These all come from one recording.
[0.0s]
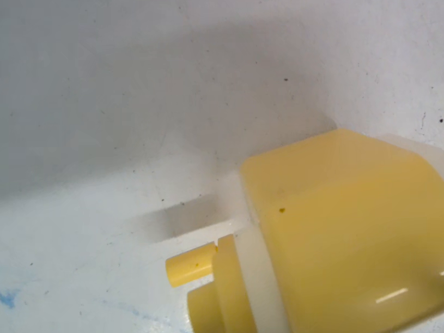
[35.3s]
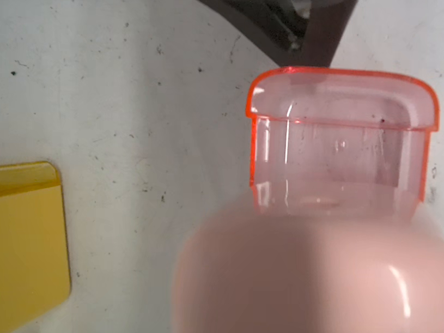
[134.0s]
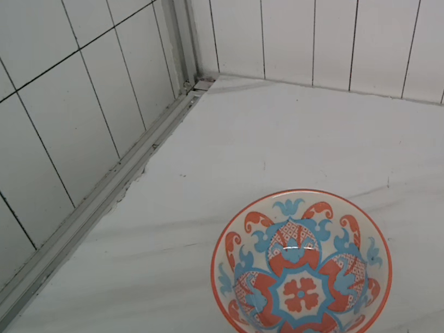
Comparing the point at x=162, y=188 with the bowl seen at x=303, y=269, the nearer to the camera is the bowl seen at x=303, y=269.
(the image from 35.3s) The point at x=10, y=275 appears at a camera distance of 162 millimeters.
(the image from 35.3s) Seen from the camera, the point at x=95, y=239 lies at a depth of 175 millimeters.
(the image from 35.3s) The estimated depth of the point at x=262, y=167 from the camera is 141 millimeters.
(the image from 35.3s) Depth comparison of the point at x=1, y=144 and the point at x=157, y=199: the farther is the point at x=1, y=144.
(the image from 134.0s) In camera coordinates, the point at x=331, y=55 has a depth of 497 millimeters.
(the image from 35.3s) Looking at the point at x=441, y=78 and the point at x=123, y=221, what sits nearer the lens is the point at x=441, y=78.
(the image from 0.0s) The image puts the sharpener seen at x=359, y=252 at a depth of 85 millimeters.
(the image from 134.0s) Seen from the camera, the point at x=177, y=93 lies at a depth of 579 millimeters.
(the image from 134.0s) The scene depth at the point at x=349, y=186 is 350 millimeters.
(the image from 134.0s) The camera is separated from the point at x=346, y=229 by 270 millimeters.
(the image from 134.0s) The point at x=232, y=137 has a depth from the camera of 433 millimeters.
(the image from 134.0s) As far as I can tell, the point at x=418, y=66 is 452 millimeters from the camera.
